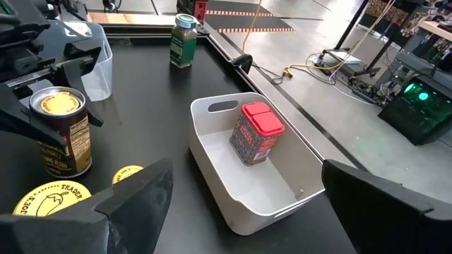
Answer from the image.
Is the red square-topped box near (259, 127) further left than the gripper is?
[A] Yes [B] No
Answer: B
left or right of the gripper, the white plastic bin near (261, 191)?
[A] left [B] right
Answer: B
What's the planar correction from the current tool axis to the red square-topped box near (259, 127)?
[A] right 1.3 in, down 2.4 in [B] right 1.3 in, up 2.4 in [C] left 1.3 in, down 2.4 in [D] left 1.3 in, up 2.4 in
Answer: A
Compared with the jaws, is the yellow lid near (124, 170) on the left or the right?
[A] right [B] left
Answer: B
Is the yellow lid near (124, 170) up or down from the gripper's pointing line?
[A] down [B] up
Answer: A
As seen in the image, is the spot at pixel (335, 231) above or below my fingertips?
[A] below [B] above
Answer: A
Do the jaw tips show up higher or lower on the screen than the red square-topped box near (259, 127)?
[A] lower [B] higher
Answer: A
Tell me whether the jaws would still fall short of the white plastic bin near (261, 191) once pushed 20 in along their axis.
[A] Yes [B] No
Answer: B
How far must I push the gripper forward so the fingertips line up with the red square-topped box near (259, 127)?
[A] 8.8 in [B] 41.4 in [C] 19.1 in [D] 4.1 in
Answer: A
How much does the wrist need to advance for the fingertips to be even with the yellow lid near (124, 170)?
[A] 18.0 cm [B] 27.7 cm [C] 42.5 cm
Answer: A
